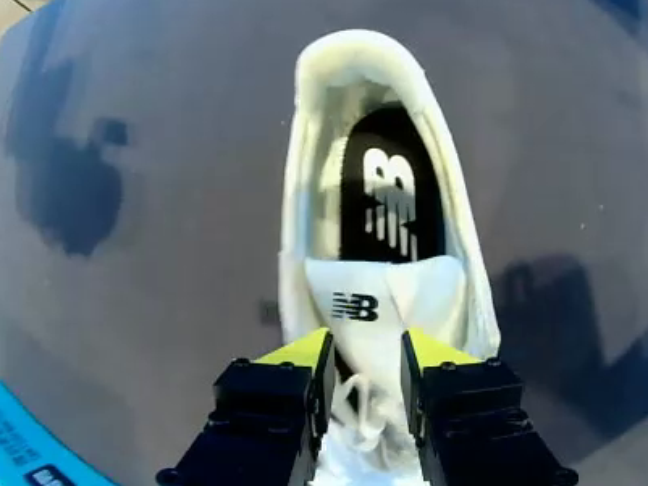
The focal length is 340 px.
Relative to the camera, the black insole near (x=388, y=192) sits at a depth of 166 mm.
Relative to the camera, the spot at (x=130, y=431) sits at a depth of 259 mm.
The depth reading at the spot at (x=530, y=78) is 194 mm.
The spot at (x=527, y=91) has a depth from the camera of 195 mm.
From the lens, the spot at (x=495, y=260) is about 199 mm away.
